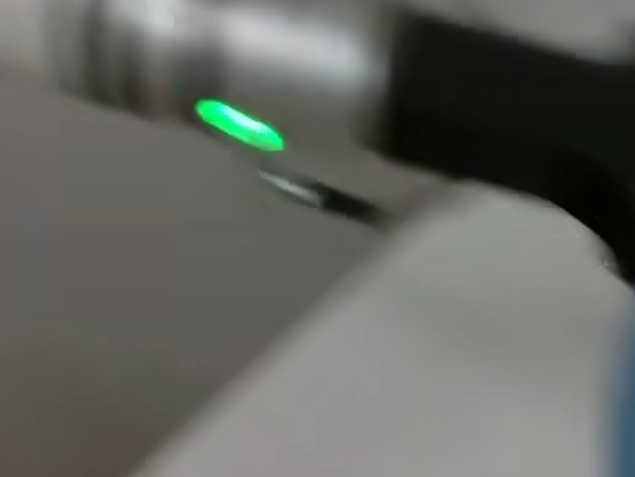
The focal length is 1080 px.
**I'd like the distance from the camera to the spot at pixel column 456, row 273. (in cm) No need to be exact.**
Approximately 74 cm

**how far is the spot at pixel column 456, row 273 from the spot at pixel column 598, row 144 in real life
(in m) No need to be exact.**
Approximately 0.44 m

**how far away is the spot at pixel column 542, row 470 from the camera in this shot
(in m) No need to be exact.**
Approximately 0.55 m

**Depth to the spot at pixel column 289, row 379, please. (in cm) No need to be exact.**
Approximately 78 cm

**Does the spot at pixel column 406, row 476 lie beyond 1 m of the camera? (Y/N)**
N

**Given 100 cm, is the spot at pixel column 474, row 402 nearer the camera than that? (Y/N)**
Y

